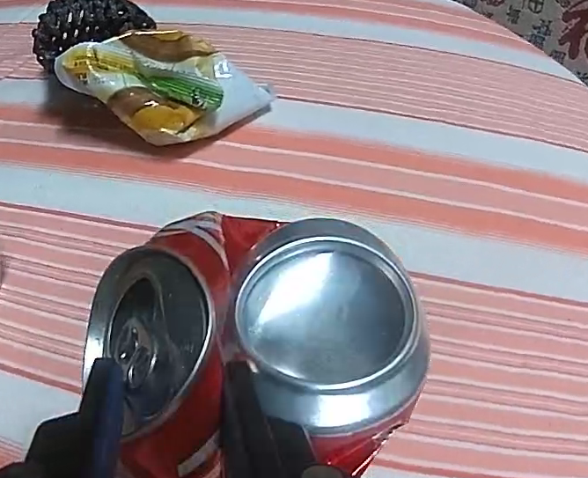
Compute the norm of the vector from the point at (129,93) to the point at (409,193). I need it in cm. 13.7
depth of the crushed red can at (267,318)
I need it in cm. 12.2
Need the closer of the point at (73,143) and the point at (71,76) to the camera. point at (71,76)
